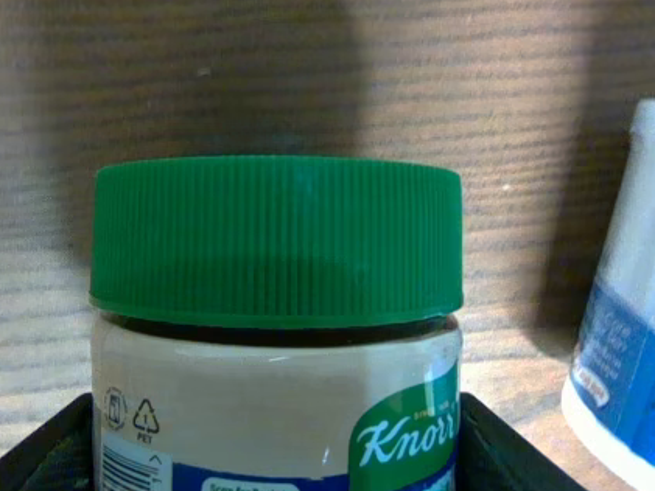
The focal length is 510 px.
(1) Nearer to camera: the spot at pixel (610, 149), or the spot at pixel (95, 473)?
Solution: The spot at pixel (95, 473)
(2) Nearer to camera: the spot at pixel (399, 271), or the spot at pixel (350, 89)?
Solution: The spot at pixel (399, 271)
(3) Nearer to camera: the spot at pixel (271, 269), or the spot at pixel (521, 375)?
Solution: The spot at pixel (271, 269)
